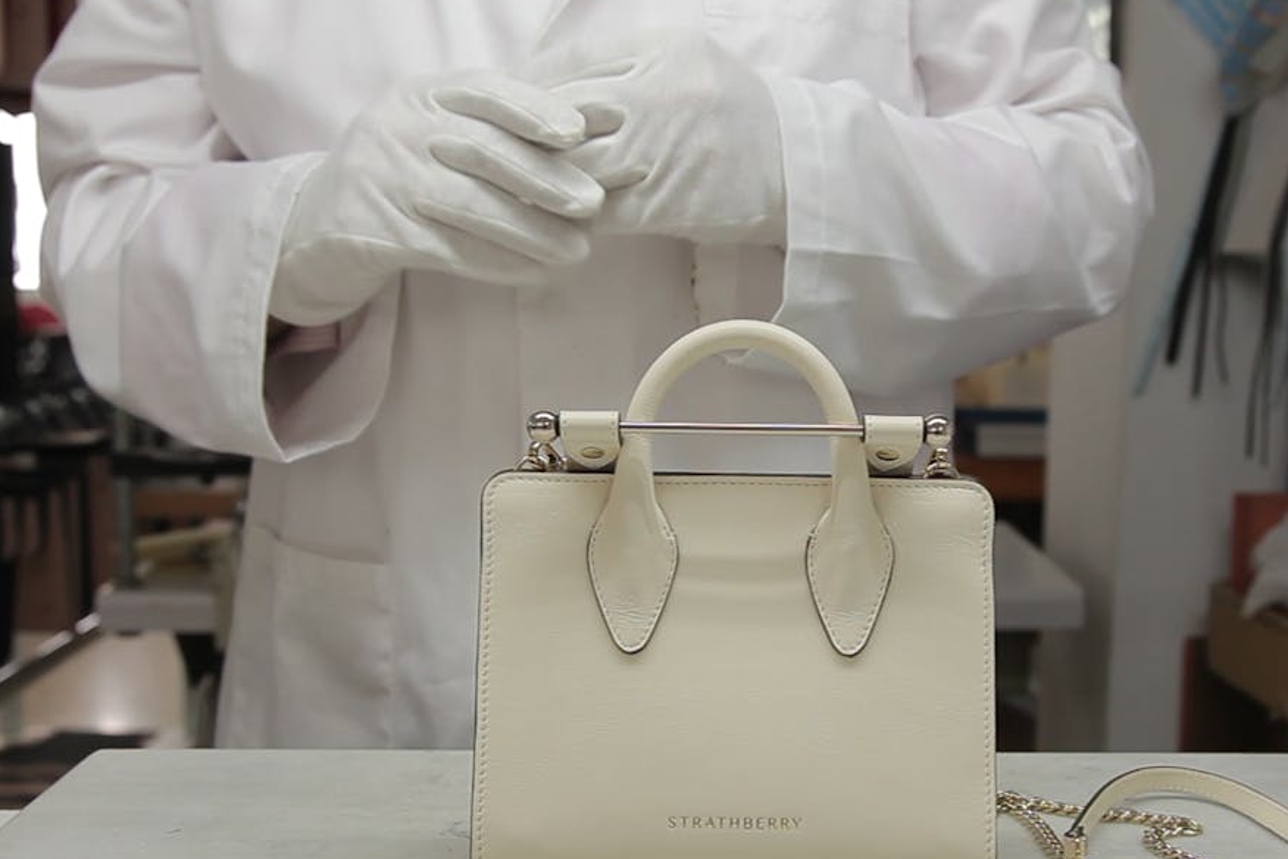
depth from camera for the white glove seen at x=438, y=194
(Unit: mm) Leave out the unit. Answer: 1041
closer one? the surface at x=1004, y=106 / the leather handle loop seen at x=653, y=537 Answer: leather handle loop seen at x=653, y=537
please estimate depth for the surface at x=618, y=106
(Unit: mm) Leave out the unit. Answer: 1047
what is distance of the surface at x=644, y=597 to the camera
(Unit: mm) Leave out the unit. Answer: 887
Estimate the true distance between the white glove seen at x=438, y=194 and the leather handle loop seen at x=653, y=537. (Unit: mm) Leave out the unit. Answer: 230
From where this photo was taken, how far away is the surface at x=565, y=631? (Unit: mm) Leave out the unit. Answer: 889
